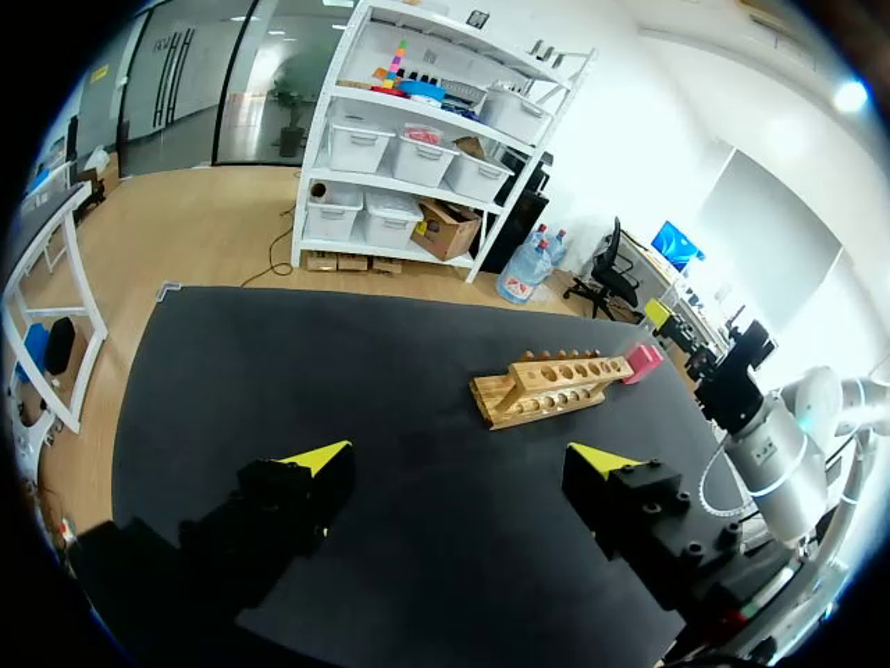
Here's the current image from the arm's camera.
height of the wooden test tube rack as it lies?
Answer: 9 centimetres
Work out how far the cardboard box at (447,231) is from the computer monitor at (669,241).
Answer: 222 centimetres
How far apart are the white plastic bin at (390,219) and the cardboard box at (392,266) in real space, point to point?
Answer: 32 centimetres
